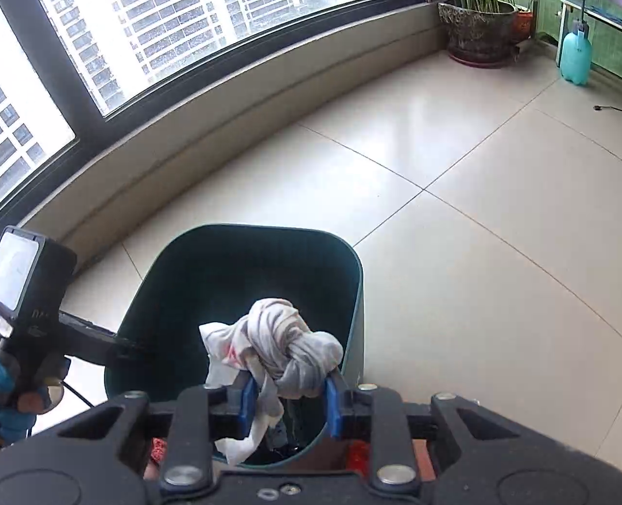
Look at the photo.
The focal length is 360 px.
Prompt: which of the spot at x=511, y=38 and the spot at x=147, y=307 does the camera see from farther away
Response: The spot at x=511, y=38

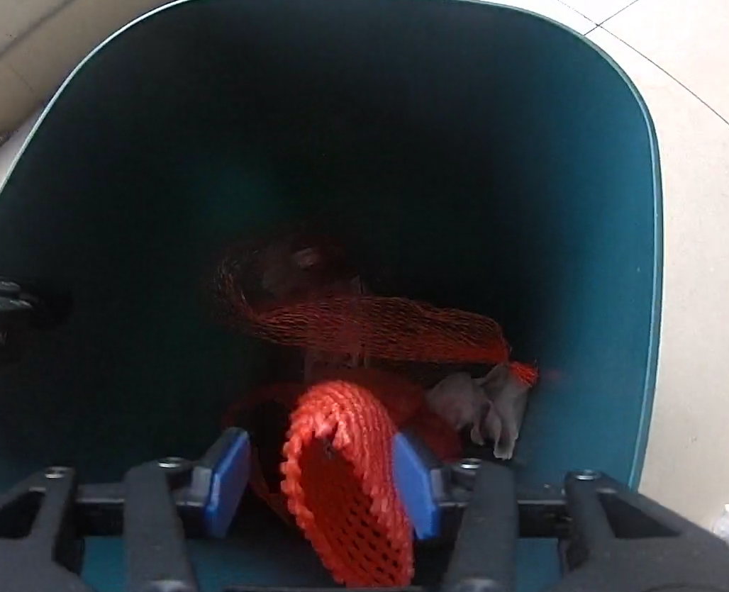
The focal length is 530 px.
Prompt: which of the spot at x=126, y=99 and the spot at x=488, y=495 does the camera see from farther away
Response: The spot at x=126, y=99

